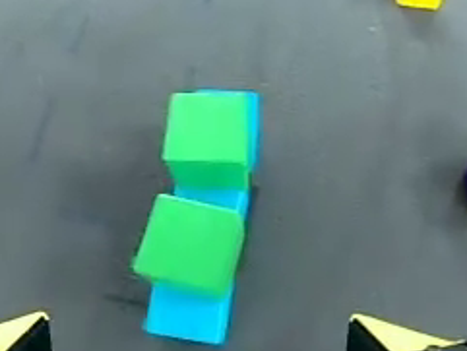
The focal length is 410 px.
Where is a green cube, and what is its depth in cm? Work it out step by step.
Position in the image: (188, 251)
Endpoints: (144, 233), (236, 256)
Size in pixels = √((236 - 144)² + (256 - 233)²) = 95 px
True size ≈ 3.3 cm
Depth = focal length · true size / size in pixels = 410 · 3.3 / 95 = 14.2 cm
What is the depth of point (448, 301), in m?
0.165
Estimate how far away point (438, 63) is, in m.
0.219
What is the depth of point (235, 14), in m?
0.254
